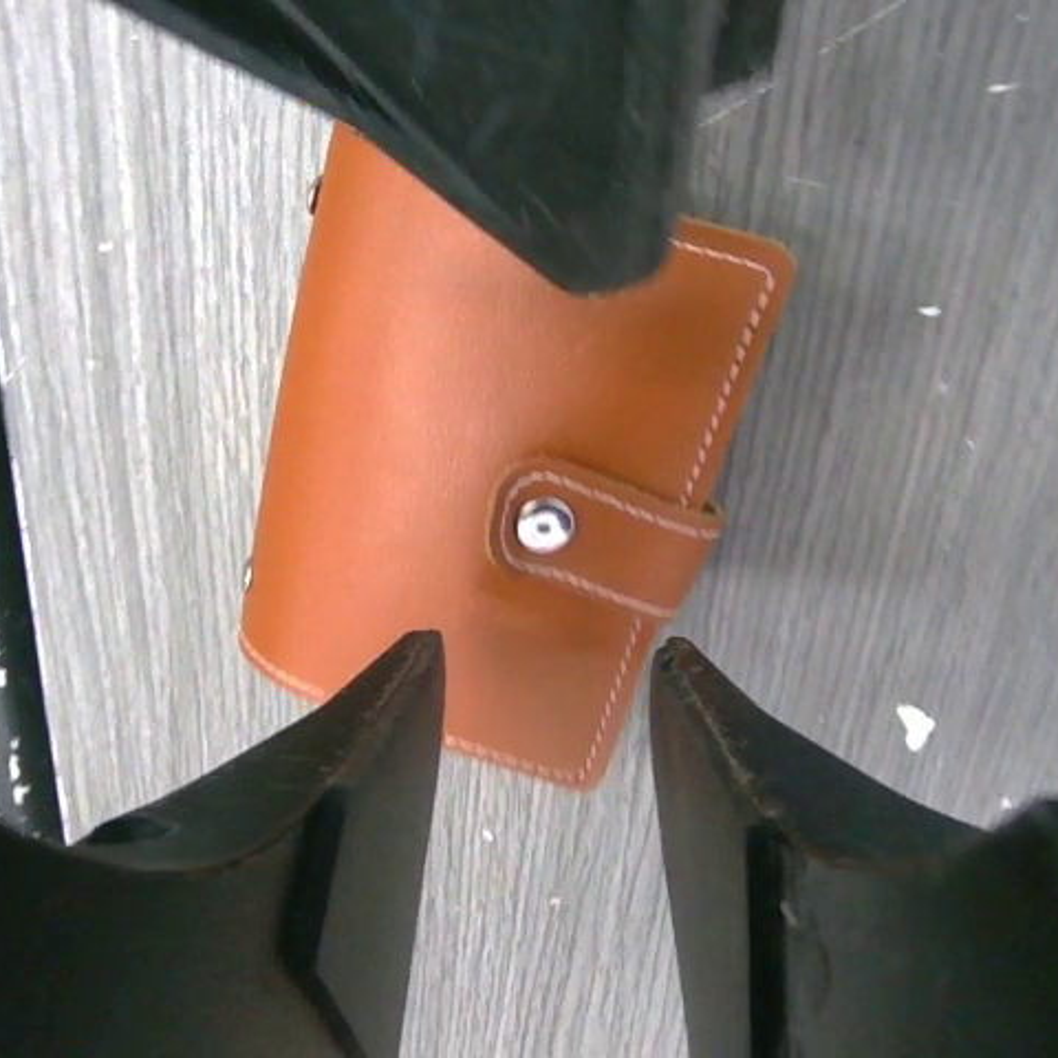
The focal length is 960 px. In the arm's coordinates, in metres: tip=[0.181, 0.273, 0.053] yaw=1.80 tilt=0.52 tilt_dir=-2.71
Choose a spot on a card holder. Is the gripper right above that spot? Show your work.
Card holder: at (510, 417)
Going straight down, the gripper lands at: (549, 619)
Offset right in the picture ~ -0.005 m
Offset up in the picture ~ 0.034 m
Picture right, in the arm's axes = (cos(yaw), sin(yaw)) = (cos(1.80), sin(1.80)) = (-0.227, 0.974)
Picture up, in the arm's axes = (-sin(yaw), cos(yaw)) = (-0.974, -0.227)
Move = offset right * picture right + offset up * picture up = -0.005 * (-0.227, 0.974) + 0.034 * (-0.974, -0.227) = (-0.032, -0.013) m
Target = tip + move = (0.181, 0.273) + (-0.032, -0.013) = (0.149, 0.260) m
Length of the move = sqrt((-0.032)**2 + (-0.013)**2) = 0.035 m
Lined up (within 0.02 m)? 0.035 >= 0.02, so no
